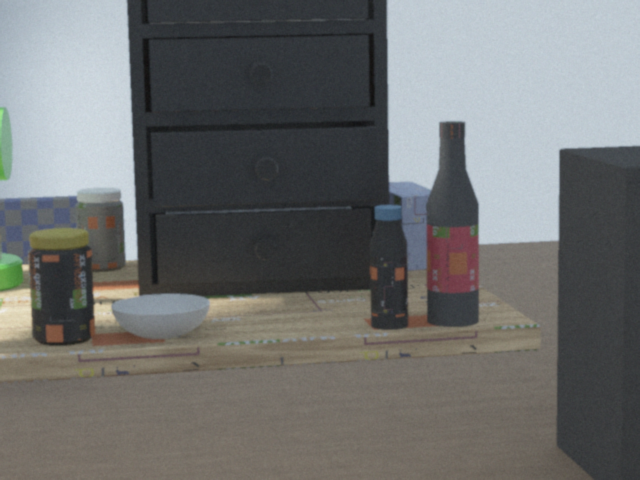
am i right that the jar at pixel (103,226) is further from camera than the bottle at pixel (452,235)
Yes
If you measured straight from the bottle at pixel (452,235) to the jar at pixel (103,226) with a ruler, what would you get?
0.59 metres
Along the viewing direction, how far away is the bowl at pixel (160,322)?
1.51 metres
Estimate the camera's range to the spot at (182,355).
1.51 metres
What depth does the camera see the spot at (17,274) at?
1.85 metres
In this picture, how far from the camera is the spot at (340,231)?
1.77 metres
